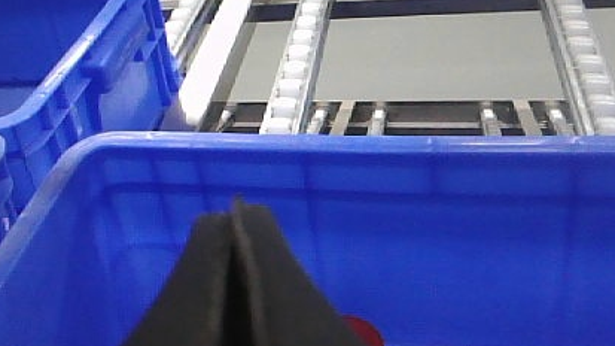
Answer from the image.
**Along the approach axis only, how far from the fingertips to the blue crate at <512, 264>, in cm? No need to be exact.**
26 cm along the approach axis.

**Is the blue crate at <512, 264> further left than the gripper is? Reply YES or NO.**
NO.

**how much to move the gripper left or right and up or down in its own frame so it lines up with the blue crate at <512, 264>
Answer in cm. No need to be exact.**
Move 16 cm right and 18 cm down.

